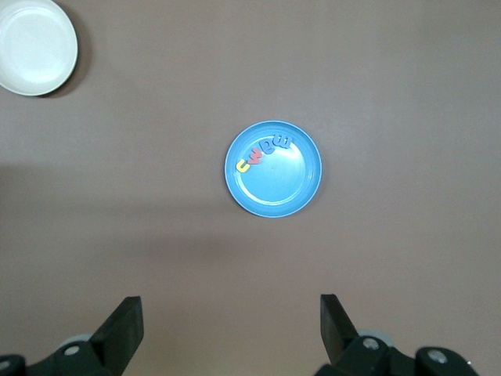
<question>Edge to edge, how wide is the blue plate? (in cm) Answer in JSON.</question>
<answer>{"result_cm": 19.9}</answer>
